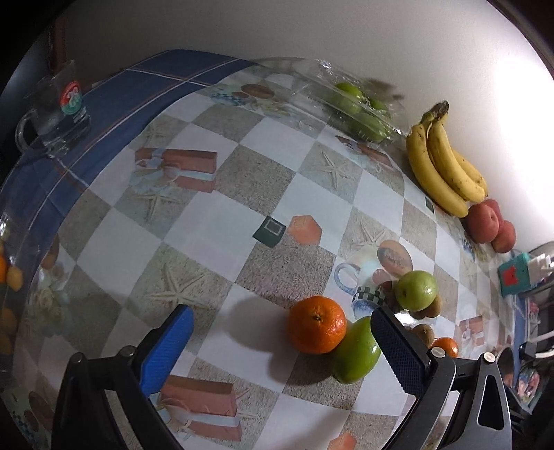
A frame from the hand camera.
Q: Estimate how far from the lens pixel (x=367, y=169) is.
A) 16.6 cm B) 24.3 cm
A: B) 24.3 cm
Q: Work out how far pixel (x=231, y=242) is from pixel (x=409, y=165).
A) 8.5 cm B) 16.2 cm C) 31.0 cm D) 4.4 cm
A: C) 31.0 cm
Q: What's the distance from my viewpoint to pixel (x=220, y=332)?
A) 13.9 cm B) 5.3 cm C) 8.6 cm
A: A) 13.9 cm
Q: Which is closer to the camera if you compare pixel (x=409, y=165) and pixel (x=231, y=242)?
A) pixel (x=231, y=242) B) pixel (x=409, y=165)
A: A) pixel (x=231, y=242)
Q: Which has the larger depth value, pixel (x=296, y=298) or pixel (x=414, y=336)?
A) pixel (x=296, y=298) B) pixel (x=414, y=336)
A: A) pixel (x=296, y=298)
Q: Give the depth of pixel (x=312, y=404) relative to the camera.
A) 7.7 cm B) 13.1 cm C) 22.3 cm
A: B) 13.1 cm
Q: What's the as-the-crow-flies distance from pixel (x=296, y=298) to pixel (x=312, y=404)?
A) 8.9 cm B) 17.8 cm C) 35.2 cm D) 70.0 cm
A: A) 8.9 cm
